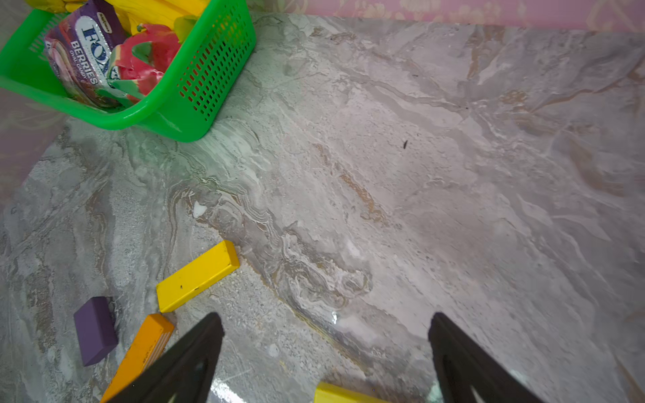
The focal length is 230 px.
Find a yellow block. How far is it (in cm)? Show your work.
Position in the image: (218, 262)
Edges: (158, 302), (234, 251)
Span in pixels = √((234 - 158)² + (302 - 251)²) = 92 px
True span ≈ 9.5 cm
Distance from the camera = focal length · true span / span in pixels = 230 · 9.5 / 92 = 23.8 cm
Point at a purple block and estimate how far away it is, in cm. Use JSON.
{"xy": [92, 319], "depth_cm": 25.5}
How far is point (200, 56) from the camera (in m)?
0.257
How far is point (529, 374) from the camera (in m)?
0.165
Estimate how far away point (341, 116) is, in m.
0.275
